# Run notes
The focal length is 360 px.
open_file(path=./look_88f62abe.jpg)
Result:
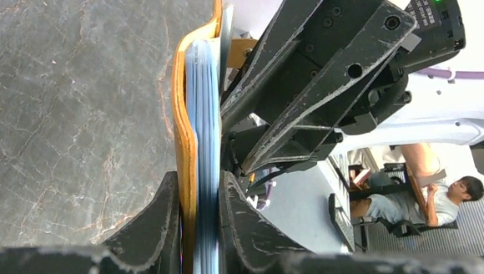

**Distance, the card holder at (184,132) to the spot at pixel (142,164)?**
26.6 cm

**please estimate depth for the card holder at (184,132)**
11.8 cm

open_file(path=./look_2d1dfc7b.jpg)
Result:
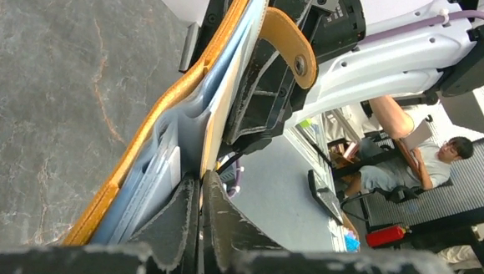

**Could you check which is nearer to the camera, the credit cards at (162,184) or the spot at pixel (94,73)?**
the credit cards at (162,184)

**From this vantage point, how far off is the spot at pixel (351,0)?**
30.2 cm

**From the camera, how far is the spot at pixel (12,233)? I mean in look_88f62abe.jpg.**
23.5 cm

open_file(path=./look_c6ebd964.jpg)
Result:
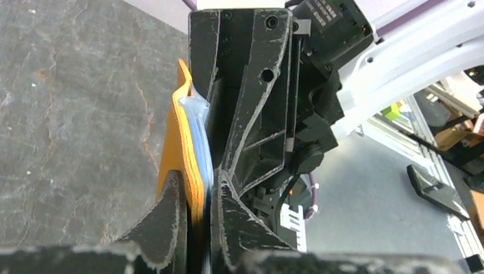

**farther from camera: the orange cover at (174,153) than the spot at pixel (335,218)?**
no

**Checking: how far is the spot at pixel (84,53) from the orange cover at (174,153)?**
42.7 cm

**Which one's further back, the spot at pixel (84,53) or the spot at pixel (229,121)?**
the spot at pixel (84,53)

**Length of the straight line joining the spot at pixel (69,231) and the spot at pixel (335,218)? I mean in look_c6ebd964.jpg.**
39.0 cm

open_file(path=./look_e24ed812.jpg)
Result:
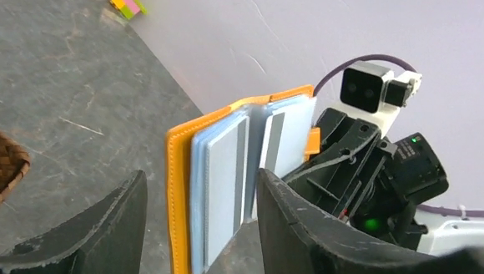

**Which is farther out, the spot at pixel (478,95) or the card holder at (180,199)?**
the spot at pixel (478,95)

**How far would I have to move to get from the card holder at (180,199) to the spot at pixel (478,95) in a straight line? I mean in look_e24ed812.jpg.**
71.5 cm

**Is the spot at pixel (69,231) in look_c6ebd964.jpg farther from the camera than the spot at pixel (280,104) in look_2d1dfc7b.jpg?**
yes

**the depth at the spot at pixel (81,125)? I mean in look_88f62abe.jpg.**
31.2 cm

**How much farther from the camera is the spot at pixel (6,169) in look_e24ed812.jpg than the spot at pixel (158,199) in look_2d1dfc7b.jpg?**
18.2 cm

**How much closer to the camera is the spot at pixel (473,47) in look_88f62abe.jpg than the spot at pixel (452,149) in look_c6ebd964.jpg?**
251.4 cm

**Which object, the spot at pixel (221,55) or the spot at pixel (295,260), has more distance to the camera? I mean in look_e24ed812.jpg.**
the spot at pixel (221,55)

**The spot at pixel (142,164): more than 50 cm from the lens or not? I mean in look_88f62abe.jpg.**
no

